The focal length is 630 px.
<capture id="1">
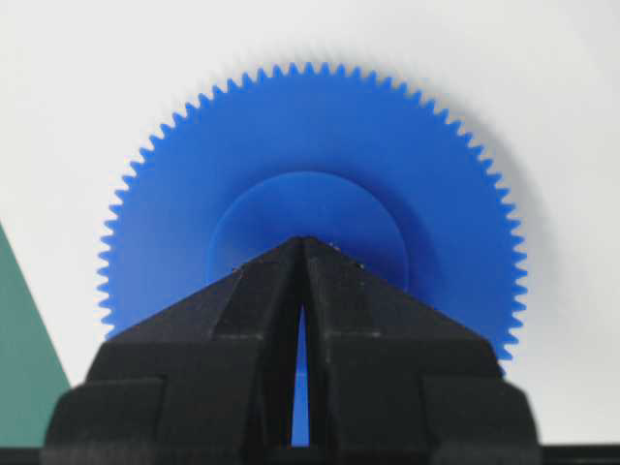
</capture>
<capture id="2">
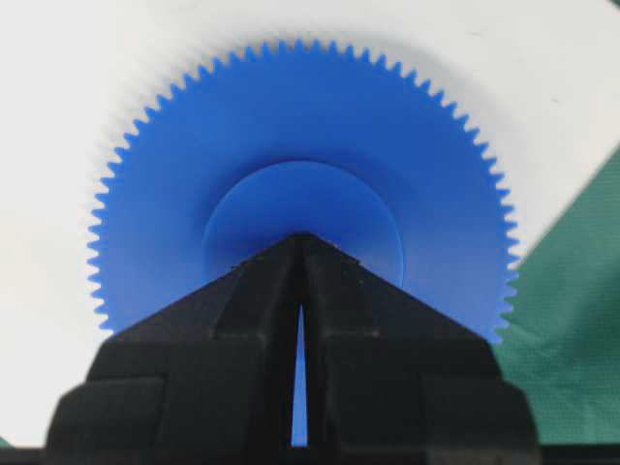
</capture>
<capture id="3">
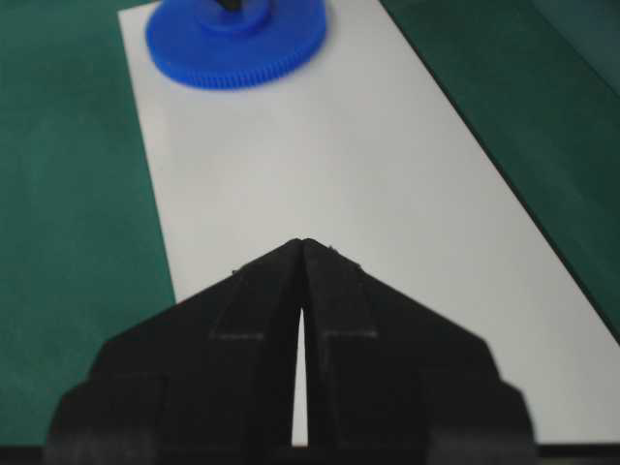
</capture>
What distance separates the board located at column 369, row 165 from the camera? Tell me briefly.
Estimated at 40.8 centimeters.
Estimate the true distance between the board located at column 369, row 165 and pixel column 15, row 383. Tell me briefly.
Best guess: 25.0 centimeters.
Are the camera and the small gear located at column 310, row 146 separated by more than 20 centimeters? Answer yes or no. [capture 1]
No.
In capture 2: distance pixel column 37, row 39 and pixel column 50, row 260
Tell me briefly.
Around 6.5 centimeters, point to point.
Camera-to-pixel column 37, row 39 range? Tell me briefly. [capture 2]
Maybe 18.2 centimeters.
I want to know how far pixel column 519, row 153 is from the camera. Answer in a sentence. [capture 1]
The camera is 18.4 centimeters from pixel column 519, row 153.
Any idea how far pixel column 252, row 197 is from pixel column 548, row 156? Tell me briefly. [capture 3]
Around 18.8 centimeters, point to point.
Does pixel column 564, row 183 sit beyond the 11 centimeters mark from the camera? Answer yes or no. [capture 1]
Yes.
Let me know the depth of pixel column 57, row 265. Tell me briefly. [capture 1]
Around 21.4 centimeters.
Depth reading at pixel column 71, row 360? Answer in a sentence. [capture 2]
Its depth is about 20.1 centimeters.
